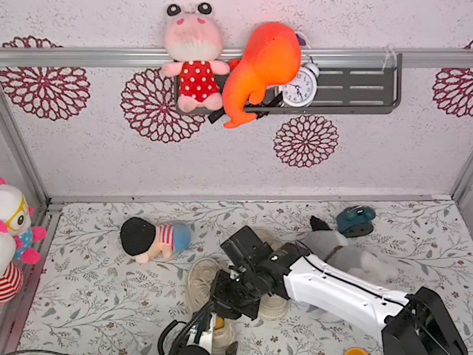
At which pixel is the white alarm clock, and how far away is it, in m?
(298, 94), 0.919 m
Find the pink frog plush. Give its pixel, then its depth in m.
(193, 40), 0.838 m
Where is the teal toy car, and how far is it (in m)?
(352, 221), 1.104 m
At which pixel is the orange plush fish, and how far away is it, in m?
(272, 56), 0.844 m
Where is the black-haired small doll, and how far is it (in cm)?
(144, 241), 106.0 cm
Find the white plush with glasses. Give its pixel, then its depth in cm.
(5, 208), 95.4 cm
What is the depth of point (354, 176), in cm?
123.8
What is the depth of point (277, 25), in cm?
90.4
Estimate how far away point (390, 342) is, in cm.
52.5
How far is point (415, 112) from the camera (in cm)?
108.4
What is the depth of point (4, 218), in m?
0.947
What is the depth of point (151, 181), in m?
1.235
